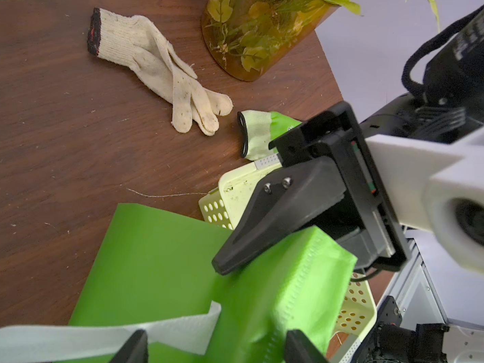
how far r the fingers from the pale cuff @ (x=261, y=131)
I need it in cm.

Distance is 35.8 centimeters.

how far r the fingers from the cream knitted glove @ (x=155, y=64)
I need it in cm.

Distance is 34.0 centimeters.

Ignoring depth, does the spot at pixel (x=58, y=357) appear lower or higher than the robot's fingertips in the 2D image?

The spot at pixel (x=58, y=357) is lower in the 2D image.

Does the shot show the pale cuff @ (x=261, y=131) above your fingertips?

Yes.

